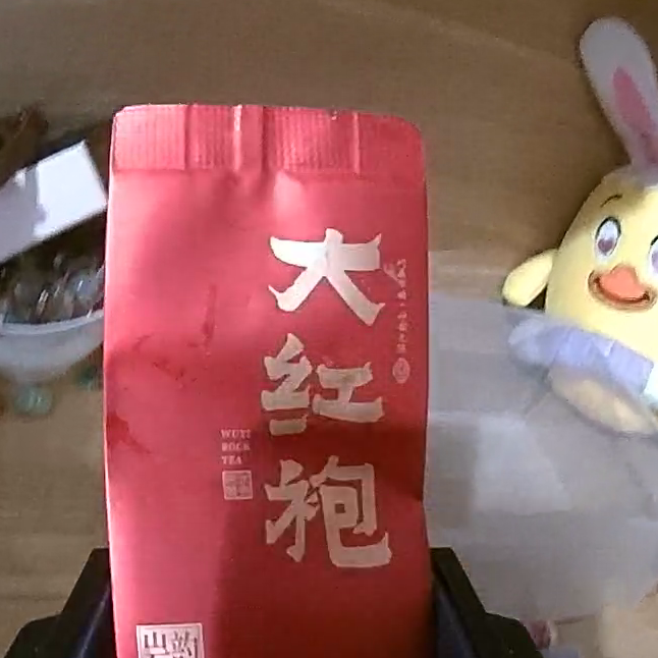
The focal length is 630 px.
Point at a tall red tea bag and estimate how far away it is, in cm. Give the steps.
Pixel: (266, 240)
Edge pixels: (107, 478), (422, 471)
Span in the image = √((422 - 107)² + (478 - 471)²) = 315 px
Actual span ≈ 5.2 cm
Distance = focal length × actual span / span in the image = 630 × 5.2 / 315 = 10.4 cm
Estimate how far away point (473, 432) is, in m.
0.36
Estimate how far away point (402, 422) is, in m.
0.10
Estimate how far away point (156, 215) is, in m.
0.10
